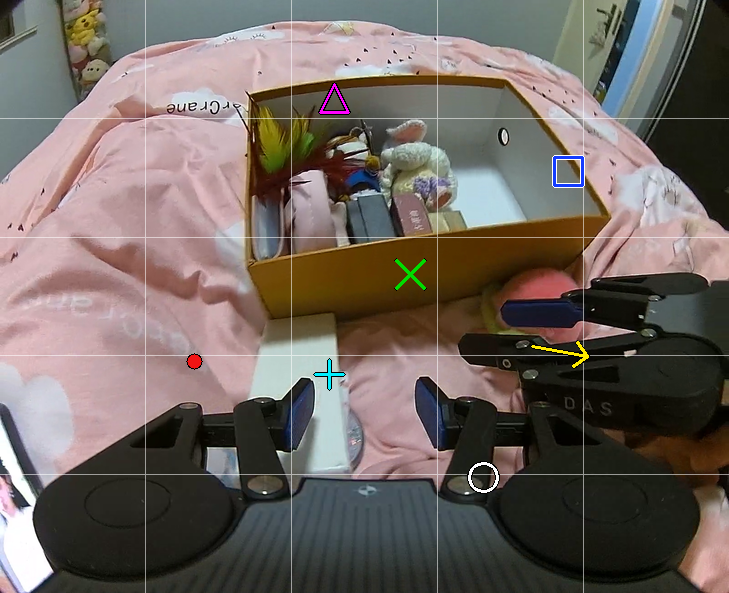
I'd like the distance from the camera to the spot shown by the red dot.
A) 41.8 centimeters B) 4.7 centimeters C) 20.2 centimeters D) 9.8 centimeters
C
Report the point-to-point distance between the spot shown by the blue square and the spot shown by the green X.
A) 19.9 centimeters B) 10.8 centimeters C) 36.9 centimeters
A
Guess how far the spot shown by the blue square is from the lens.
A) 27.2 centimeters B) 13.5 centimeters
A
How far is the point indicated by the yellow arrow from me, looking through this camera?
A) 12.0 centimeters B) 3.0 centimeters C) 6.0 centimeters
A
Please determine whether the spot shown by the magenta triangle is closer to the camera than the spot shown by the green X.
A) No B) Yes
A
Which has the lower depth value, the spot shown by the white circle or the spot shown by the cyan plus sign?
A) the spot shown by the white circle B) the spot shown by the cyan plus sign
A
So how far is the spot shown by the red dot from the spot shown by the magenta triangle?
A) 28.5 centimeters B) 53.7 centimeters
A
